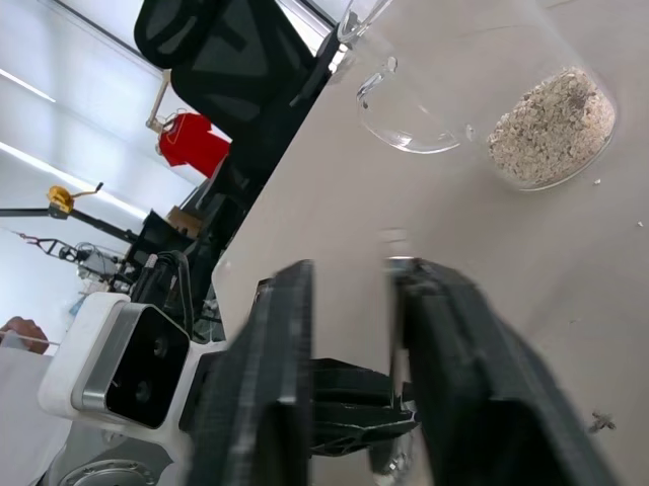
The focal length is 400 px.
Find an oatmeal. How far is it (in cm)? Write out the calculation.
Pixel: (553, 126)
Edge pixels: (520, 97), (583, 166)
Span in the image = √((583 − 520)² + (166 − 97)²) = 93 px
Physical span ≈ 4.5 cm
Distance = focal length × physical span / span in the image = 400 × 4.5 / 93 = 19.4 cm
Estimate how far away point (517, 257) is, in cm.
18.7
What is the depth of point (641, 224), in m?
0.148
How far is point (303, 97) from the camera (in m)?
0.840
